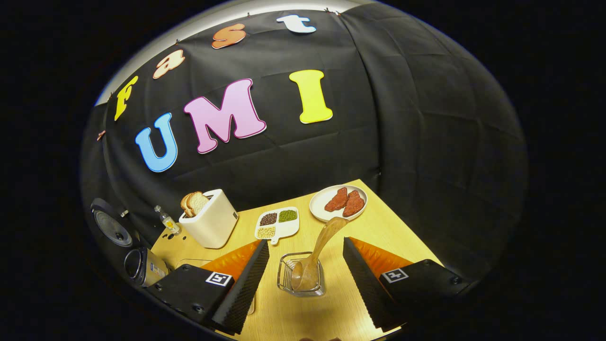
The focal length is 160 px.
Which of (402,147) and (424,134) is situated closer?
(424,134)

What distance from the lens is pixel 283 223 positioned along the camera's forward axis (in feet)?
1.60

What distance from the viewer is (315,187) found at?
2.652 feet

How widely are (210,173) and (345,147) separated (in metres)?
0.71

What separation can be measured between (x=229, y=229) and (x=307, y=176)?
0.47 meters

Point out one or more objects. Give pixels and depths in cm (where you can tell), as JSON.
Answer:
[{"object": "small bottle", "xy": [166, 219]}, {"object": "wooden spoon", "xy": [323, 237]}, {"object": "white toaster", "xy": [210, 218], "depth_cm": 42.0}, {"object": "divided bean tray", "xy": [278, 222], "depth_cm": 49.4}, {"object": "wire chopstick holder", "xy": [284, 277]}]

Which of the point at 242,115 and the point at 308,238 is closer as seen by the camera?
the point at 308,238

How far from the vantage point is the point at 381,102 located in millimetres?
669

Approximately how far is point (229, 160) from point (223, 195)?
0.661ft

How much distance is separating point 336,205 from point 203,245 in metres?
0.53

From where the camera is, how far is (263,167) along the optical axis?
2.300 ft

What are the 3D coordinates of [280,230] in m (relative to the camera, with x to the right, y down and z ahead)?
(-0.076, 0.209, 0.455)

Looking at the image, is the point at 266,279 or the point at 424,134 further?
the point at 424,134

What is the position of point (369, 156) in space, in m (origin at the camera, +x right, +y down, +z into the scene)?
(0.381, -0.119, 0.832)

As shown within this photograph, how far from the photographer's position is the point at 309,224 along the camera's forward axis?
466mm

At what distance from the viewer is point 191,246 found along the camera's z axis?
430 mm

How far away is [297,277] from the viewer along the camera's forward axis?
21.8 cm

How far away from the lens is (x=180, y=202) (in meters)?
0.63
